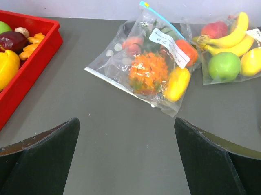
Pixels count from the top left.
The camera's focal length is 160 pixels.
The fingertips would draw level with the yellow fruit at pixel 178,84 after a forward move of 8 inches.
Looking down the gripper's axis, the fingertips are behind the zip-top bag at pixel 163,67 by 9 inches.
The round orange fruit at pixel 186,50 lies to the gripper's right.
To line the gripper up with the zip-top bag at pixel 163,67, it needs to move 3 inches right.
